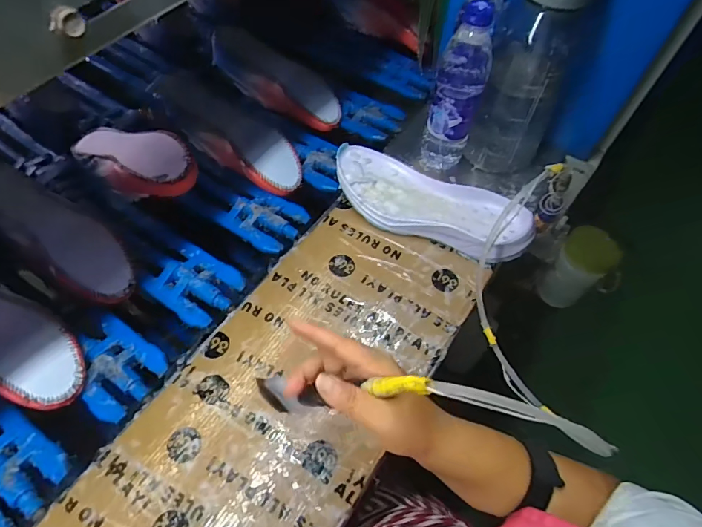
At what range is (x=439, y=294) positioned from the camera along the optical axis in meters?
0.542

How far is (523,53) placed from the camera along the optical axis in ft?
1.734

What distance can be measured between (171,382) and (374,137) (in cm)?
50.2

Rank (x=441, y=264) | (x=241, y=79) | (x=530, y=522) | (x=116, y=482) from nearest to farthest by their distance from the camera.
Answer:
(x=530, y=522) → (x=116, y=482) → (x=441, y=264) → (x=241, y=79)

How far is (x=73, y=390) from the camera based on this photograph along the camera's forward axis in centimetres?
48.6

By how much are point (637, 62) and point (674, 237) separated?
1.210ft

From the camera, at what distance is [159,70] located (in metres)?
0.894

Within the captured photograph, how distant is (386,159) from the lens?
2.017ft

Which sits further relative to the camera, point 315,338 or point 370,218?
point 370,218

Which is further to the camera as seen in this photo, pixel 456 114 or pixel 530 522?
pixel 456 114

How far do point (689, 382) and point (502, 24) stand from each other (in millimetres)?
741

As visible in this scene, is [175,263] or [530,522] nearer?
[530,522]

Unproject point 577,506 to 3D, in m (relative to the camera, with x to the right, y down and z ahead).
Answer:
(0.173, 0.185, 0.324)

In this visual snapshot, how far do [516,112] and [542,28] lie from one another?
0.104 meters

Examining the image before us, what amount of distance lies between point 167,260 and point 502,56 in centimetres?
52.5

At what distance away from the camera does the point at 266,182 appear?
0.656 metres

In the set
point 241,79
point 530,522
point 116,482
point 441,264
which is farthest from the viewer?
point 241,79

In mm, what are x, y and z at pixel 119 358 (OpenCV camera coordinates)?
(-282, 116, 519)

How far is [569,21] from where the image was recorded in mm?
476

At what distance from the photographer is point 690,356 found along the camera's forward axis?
68.7cm

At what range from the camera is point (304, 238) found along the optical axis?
22.74 inches

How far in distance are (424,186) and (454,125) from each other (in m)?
0.090

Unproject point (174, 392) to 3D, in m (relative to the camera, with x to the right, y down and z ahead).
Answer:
(-0.193, 0.141, 0.465)
